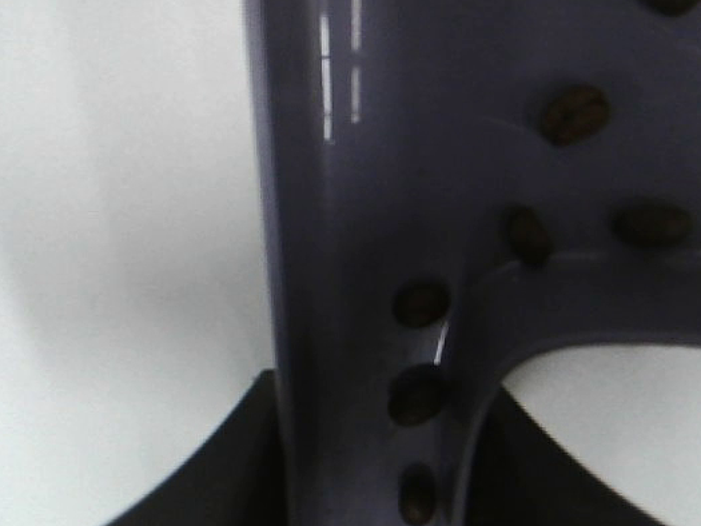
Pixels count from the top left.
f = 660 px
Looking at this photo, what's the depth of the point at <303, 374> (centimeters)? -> The distance between the lens and the point at <303, 374> is 11.3 centimeters.
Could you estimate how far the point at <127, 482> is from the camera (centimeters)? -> The point at <127, 482> lies at roughly 13.2 centimeters from the camera.
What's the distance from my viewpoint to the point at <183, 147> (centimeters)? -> From the viewpoint of this photo, the point at <183, 147> is 10.0 centimeters away.
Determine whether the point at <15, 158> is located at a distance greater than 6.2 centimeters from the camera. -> Yes
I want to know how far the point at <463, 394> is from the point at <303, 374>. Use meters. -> The point at <463, 394> and the point at <303, 374> sit about 0.027 meters from each other.
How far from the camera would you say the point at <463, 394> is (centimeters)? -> Seen from the camera, the point at <463, 394> lies at a depth of 10.9 centimeters.
